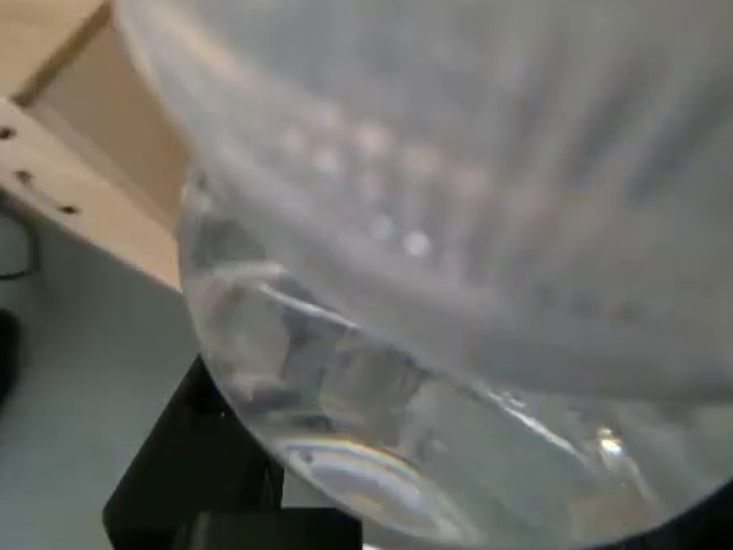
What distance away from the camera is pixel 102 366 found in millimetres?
1648

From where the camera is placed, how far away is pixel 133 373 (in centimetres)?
159.6

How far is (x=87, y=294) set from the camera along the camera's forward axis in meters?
1.815

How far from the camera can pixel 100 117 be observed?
65.7 centimetres

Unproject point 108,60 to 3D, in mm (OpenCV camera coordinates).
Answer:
(-303, -253, 642)

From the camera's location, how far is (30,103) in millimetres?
587

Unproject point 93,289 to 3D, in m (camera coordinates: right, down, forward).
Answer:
(-0.906, 0.050, 1.818)

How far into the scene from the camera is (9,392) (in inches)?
67.72

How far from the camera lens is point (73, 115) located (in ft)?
2.066

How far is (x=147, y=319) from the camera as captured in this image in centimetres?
167.8

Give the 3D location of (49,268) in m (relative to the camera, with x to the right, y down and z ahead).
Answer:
(-1.127, -0.024, 1.942)

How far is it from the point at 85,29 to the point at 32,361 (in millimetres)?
1484

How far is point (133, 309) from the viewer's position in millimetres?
1715
